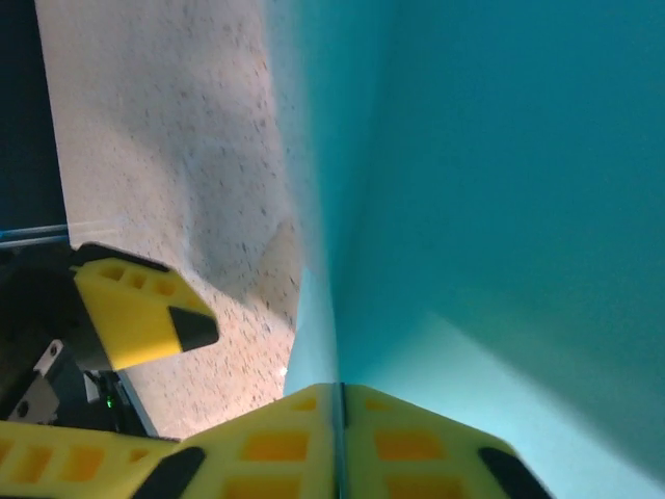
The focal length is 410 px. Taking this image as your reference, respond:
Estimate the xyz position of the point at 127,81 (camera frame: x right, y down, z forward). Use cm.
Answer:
(-14.4, -12.0, 28.1)

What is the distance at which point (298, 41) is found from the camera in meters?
0.14

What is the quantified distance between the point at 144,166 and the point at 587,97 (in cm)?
27.4

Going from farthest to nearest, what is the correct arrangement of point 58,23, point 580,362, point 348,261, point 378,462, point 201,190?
point 58,23
point 201,190
point 348,261
point 580,362
point 378,462

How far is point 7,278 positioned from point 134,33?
176 mm

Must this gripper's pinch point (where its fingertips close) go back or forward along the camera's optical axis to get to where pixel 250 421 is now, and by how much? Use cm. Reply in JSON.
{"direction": "back", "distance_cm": 2.1}

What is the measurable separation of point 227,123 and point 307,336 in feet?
0.33

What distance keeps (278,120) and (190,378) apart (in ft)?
0.69

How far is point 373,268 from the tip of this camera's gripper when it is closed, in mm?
47

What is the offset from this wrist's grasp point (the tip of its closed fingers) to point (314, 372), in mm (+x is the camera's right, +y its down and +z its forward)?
(-9, 13, 70)

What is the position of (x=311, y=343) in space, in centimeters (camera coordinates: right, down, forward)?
(-0.9, 3.5, 16.1)

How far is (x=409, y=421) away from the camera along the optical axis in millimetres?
71

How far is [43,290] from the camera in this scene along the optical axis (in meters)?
0.17

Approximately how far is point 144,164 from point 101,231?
19.9cm

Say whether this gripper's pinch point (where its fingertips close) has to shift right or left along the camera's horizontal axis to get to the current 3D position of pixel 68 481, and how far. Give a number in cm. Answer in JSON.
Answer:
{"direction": "left", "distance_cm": 7.5}

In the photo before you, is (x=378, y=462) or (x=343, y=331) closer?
(x=378, y=462)

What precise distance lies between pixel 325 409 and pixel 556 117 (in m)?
0.07

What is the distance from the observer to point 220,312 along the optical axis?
8.85 inches

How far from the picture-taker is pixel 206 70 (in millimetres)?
188

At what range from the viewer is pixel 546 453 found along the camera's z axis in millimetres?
94

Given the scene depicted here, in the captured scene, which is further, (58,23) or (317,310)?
(58,23)

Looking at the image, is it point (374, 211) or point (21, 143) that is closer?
point (374, 211)

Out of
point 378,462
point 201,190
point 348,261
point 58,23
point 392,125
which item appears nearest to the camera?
point 378,462

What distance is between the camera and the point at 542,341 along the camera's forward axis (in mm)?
90

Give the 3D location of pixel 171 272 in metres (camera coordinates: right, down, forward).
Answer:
(-0.076, 0.009, 0.191)

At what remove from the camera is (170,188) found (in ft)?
0.82

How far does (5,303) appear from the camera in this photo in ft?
0.51
